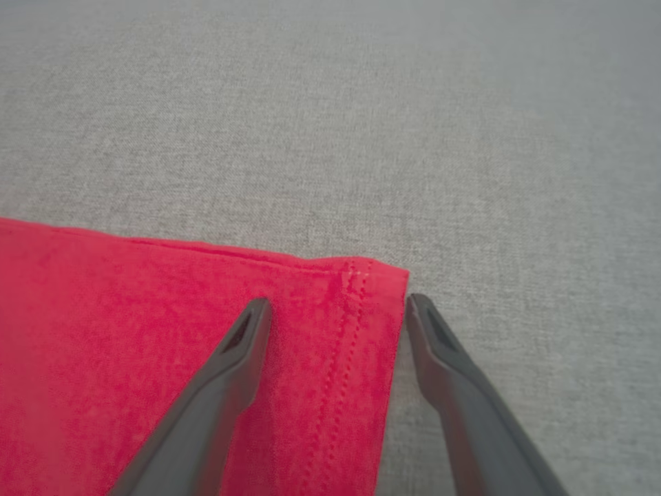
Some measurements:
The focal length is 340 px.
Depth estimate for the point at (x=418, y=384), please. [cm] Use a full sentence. The point at (x=418, y=384) lies at roughly 8.6 centimeters from the camera.
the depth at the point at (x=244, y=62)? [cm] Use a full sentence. The range from the camera to the point at (x=244, y=62) is 18.1 centimeters.
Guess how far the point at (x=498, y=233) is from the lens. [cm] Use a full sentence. The range from the camera to the point at (x=498, y=233) is 11.7 centimeters.
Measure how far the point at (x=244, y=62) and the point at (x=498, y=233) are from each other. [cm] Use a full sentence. The point at (x=244, y=62) and the point at (x=498, y=233) sit about 15.0 centimeters from each other.
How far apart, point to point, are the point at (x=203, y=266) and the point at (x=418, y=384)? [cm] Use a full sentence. The distance separating the point at (x=203, y=266) and the point at (x=418, y=384) is roughly 7.8 centimeters.
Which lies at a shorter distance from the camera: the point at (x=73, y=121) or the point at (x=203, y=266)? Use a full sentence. For the point at (x=73, y=121) versus the point at (x=203, y=266), closer to the camera is the point at (x=203, y=266).
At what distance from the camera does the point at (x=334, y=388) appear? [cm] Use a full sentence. The depth of the point at (x=334, y=388) is 9.2 centimeters.
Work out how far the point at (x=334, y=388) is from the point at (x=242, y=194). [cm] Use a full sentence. Taking depth into account, the point at (x=334, y=388) and the point at (x=242, y=194) are 7.9 centimeters apart.
